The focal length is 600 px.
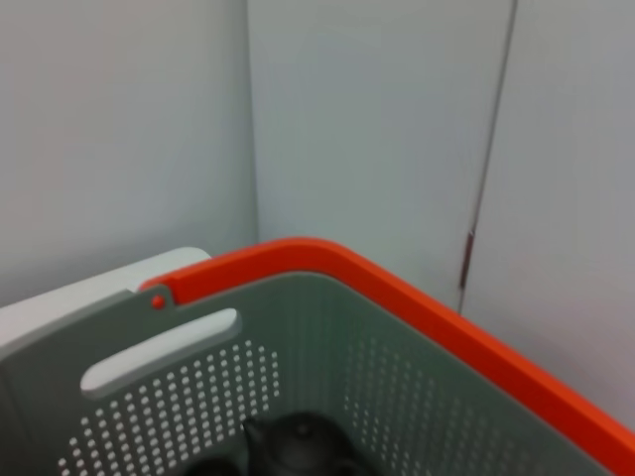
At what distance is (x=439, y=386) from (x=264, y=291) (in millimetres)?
138

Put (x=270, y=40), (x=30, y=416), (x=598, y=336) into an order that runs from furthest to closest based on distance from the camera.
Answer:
(x=270, y=40) → (x=598, y=336) → (x=30, y=416)

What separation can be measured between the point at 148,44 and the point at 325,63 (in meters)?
0.201

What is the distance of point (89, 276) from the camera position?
740mm

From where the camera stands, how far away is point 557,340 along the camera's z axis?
0.438 m

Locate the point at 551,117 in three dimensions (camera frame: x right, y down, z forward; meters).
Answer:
(0.144, -0.079, 0.385)

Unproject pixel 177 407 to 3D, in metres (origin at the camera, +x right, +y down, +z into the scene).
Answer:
(-0.106, 0.120, 0.435)

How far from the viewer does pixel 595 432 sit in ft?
1.030

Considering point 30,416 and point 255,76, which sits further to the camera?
point 255,76

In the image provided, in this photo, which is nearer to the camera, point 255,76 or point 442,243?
point 442,243

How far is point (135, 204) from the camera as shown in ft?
2.388

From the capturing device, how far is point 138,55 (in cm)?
64.6

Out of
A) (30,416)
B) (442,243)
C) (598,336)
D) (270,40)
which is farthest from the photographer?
(270,40)

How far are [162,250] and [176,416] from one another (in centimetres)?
37.5

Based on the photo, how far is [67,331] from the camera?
348 mm

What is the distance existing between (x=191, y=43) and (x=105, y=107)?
0.118 m

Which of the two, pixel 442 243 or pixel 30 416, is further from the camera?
pixel 442 243

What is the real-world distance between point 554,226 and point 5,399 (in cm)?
35.1

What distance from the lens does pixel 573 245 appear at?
0.400 m

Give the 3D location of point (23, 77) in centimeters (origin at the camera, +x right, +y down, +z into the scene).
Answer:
(-29.5, -16.0, 59.5)

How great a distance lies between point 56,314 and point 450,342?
1.530 feet

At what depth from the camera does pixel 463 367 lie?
36.6cm

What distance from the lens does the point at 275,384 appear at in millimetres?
485
